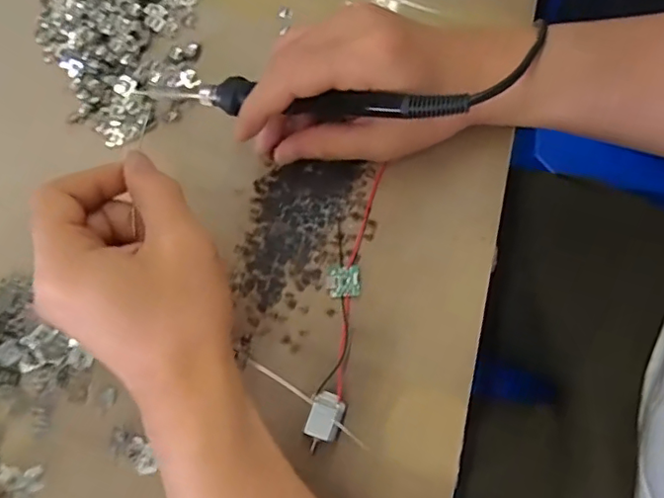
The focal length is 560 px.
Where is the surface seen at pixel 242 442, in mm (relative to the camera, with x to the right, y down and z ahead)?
(-39, 85, 247)

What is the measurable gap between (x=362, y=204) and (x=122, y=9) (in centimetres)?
21.6

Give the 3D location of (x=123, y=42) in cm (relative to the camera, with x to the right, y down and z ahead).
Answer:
(-14.3, -14.1, 38.4)

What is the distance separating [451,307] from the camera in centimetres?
32.8

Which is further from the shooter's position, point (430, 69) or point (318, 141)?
point (318, 141)

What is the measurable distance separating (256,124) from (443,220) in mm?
125

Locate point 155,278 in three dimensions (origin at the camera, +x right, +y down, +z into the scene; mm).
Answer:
(-76, 13, 243)

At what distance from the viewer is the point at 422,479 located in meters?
0.30

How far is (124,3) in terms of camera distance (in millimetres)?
388

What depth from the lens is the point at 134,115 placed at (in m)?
0.37

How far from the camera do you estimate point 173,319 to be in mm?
243

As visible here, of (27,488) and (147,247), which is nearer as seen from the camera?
(147,247)

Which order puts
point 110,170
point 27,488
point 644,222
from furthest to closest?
point 644,222 → point 27,488 → point 110,170

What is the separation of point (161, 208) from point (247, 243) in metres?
0.09

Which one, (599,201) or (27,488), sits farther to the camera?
(599,201)

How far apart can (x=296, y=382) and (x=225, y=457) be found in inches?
3.33

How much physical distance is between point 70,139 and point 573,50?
32.0 cm

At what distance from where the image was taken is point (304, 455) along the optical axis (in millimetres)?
309

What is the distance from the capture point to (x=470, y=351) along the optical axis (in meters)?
0.32

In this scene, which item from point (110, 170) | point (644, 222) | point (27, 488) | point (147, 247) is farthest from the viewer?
point (644, 222)

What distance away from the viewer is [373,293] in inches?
13.05

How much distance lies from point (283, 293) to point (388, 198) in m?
0.09

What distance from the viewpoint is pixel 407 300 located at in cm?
33.0
